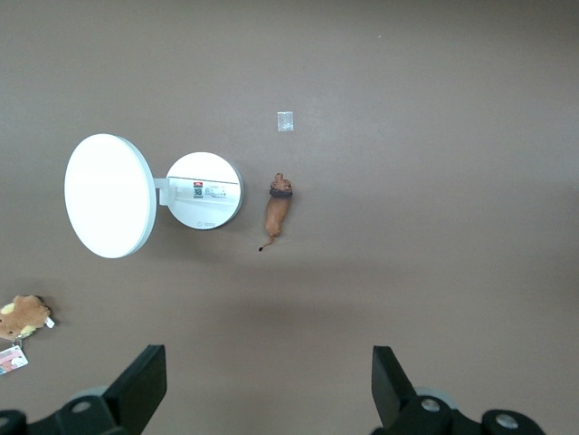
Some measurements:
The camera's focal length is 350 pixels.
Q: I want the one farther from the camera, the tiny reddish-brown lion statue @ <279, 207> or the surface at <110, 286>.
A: the surface at <110, 286>
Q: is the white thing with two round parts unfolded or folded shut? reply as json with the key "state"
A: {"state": "unfolded"}
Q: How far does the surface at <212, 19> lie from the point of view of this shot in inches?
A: 21.1 inches
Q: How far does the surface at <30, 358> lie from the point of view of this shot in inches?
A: 23.7 inches
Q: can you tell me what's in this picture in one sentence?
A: a white object with two round parts, a small reddish-brown animal figure, a little clear square and part of a brown plush toy sit on a plain greyish surface, with two black gripper fingers at the bottom.
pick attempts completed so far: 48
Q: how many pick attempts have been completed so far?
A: 48 pick attempts
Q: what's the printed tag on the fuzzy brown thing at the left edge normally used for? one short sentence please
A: it's normally used to show product info like the brand or price.
